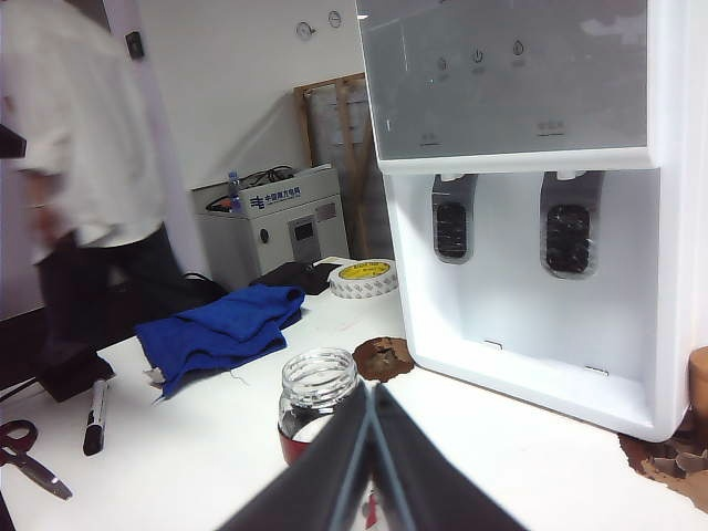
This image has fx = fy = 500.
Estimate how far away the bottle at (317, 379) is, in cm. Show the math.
Actual size ≈ 6.0 cm
Edges: (277, 428), (342, 350)
Size in pixels = √((342 − 277)² + (428 − 350)²) = 102 px
Distance = focal length × actual size / size in pixels = 500 × 6.0 / 102 = 29.4 cm
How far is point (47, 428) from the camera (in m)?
0.551
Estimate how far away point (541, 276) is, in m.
0.438
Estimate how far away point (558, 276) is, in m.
0.376
